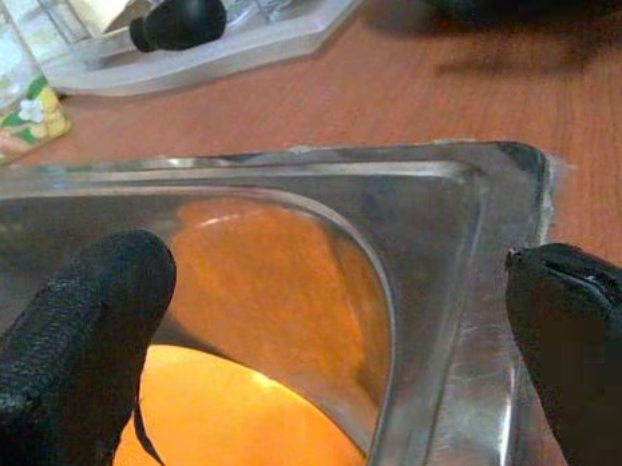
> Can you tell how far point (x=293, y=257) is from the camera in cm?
That's 25.1 centimetres.
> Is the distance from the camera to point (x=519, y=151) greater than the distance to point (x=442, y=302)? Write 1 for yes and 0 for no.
1
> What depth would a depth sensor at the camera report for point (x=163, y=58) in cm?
Close to 42.6 centimetres.
